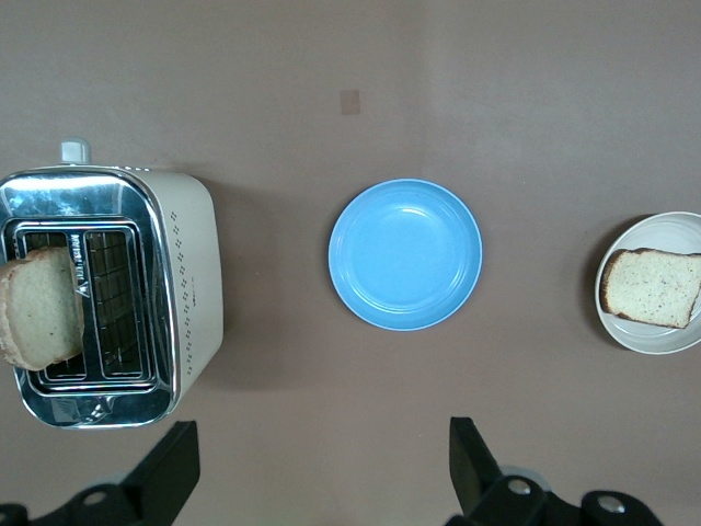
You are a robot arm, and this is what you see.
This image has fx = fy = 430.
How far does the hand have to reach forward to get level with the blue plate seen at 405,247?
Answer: 16 in
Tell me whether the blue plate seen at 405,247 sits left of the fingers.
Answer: No
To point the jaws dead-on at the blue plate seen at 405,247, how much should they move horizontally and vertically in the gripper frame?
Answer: 3 in right, 2 in up
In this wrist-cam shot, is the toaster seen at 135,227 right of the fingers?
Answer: No
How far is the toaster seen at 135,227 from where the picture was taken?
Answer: 15 in
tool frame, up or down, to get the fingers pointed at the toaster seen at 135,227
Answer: Up
